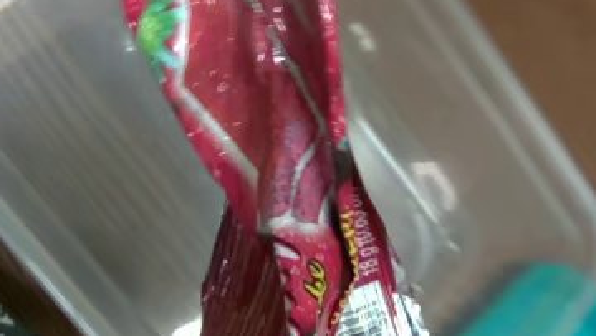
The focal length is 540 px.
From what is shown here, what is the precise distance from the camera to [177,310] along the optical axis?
26.8cm

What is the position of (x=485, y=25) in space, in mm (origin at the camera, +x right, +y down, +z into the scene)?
(126, -95, 370)

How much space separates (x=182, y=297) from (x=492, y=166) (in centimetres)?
16.7

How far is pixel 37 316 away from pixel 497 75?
0.234 m

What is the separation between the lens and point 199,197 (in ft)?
0.926

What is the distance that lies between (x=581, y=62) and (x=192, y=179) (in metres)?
0.292

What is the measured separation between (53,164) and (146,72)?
6.7 centimetres

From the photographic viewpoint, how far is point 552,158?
0.757 feet

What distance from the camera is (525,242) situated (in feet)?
1.033

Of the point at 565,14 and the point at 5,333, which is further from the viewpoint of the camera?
the point at 565,14

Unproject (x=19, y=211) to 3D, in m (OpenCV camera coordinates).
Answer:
(-0.133, 0.021, 0.254)

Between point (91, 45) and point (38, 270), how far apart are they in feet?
0.380

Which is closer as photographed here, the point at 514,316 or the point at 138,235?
the point at 138,235

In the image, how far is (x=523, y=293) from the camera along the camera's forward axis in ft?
1.081

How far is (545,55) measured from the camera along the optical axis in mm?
381

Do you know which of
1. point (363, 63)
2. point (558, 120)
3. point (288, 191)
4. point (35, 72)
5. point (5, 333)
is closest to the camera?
point (288, 191)

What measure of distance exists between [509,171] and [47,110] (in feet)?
0.744

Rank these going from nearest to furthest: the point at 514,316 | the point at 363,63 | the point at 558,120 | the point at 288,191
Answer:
the point at 288,191 → the point at 363,63 → the point at 514,316 → the point at 558,120

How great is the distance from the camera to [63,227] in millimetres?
259

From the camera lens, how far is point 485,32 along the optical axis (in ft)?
1.205

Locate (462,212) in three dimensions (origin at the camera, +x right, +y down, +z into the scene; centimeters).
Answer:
(9.6, 2.7, 31.5)

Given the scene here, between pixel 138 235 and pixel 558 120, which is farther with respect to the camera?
pixel 558 120

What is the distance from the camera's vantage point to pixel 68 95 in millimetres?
271
